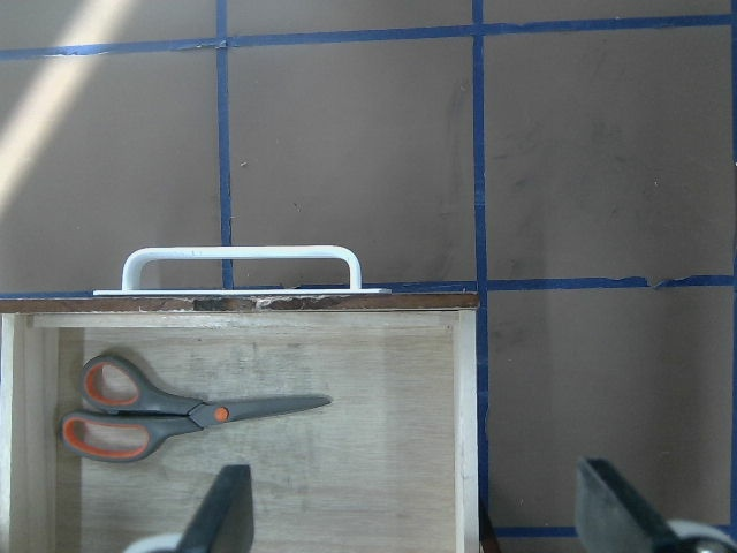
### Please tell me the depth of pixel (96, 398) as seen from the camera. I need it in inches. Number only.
15.5

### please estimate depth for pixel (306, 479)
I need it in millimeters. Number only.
391

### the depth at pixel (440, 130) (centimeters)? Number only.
49.6

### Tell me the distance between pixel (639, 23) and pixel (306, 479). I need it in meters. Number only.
0.485

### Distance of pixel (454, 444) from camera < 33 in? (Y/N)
Y

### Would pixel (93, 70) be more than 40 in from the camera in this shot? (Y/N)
N

